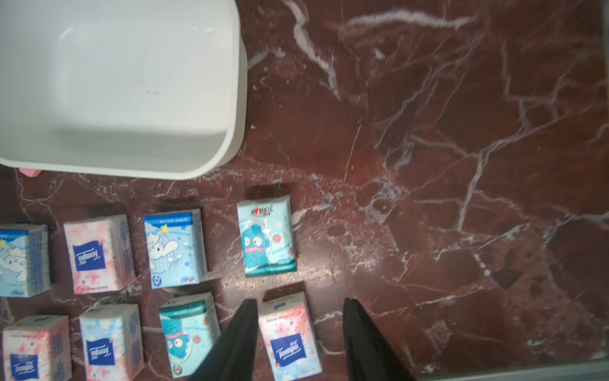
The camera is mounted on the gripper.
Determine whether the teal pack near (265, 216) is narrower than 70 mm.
yes
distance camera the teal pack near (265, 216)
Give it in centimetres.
21.5 cm.
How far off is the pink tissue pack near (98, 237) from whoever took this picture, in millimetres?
About 227 mm.
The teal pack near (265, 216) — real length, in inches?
My estimate is 2.9 in.
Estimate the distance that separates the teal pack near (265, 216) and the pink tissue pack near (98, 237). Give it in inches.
~7.1 in
